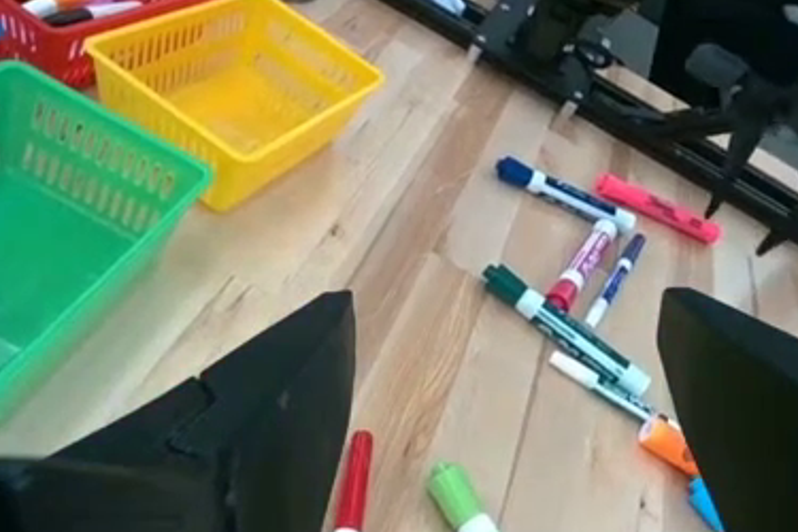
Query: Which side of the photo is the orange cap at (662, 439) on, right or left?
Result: right
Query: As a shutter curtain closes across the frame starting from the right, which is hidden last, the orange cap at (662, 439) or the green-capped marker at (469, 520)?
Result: the green-capped marker
